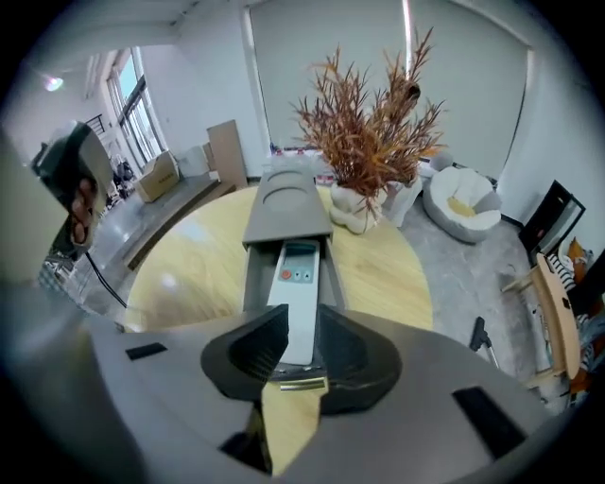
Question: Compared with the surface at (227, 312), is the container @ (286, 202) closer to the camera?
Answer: no

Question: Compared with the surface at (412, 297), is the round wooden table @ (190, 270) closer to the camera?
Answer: no

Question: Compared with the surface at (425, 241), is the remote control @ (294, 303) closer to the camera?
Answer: yes

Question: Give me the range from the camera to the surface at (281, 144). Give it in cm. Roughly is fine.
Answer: 185

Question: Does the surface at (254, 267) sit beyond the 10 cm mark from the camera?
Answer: yes

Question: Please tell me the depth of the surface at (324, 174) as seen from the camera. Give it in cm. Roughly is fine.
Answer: 160

